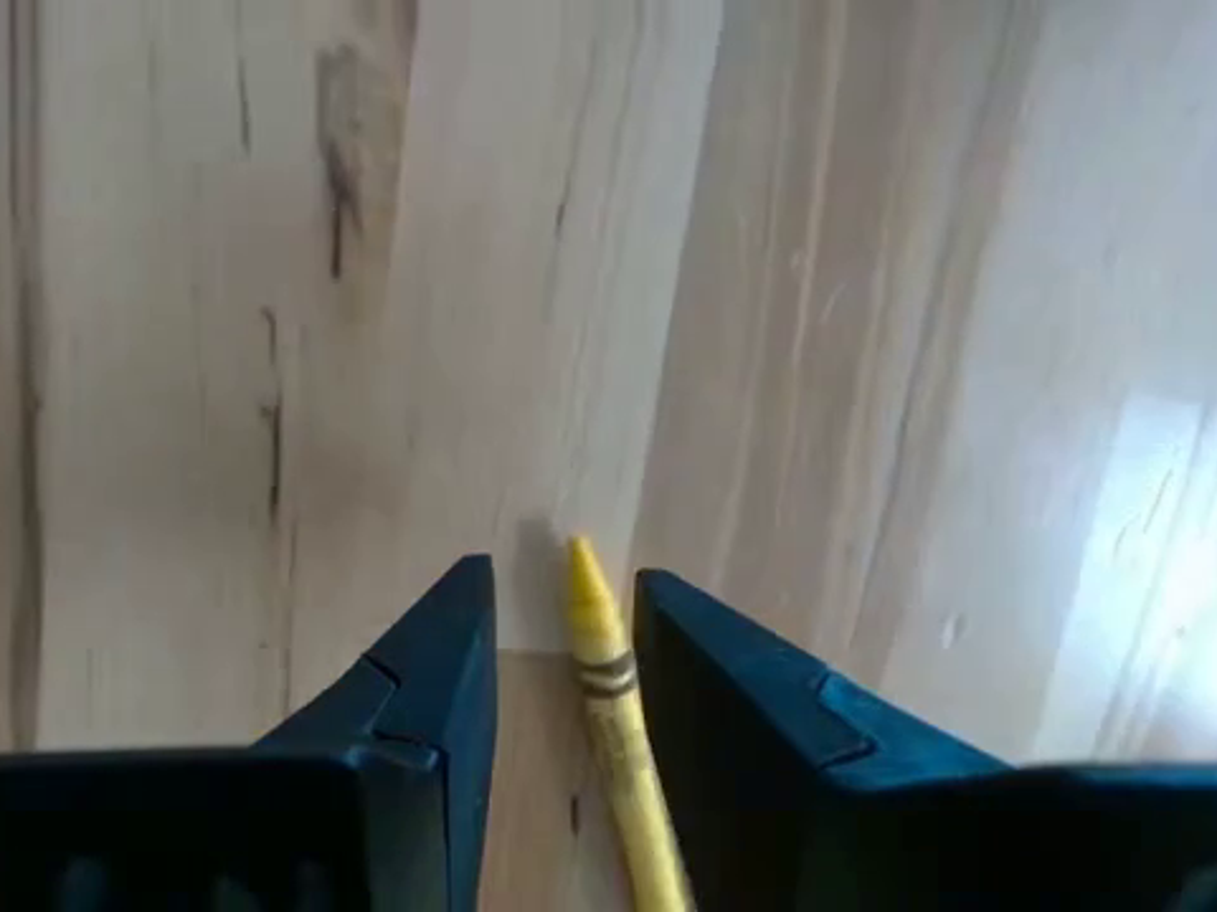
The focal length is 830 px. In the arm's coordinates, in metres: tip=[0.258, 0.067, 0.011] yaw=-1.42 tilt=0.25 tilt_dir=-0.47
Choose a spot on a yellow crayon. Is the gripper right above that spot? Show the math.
Yellow crayon: at (602, 649)
Spot straight below the gripper: (552, 552)
Offset right in the image ~ 0.008 m
Offset up in the image ~ -0.016 m
Image right, in the arm's axes = (cos(yaw), sin(yaw)) = (cos(-1.42), sin(-1.42)) = (0.150, -0.989)
Image up, in the arm's axes = (-sin(yaw), cos(yaw)) = (0.989, 0.150)
Move = offset right * image right + offset up * image up = 0.008 * (0.150, -0.989) + (-0.016) * (0.989, 0.150) = (-0.015, -0.010) m
New position = tip + move = (0.258, 0.067) + (-0.015, -0.010) = (0.243, 0.057) m
Length of the move = sqrt((-0.015)**2 + (-0.010)**2) = 0.018 m
Lined up (within 0.02 m)? 0.018 < 0.02, so yes
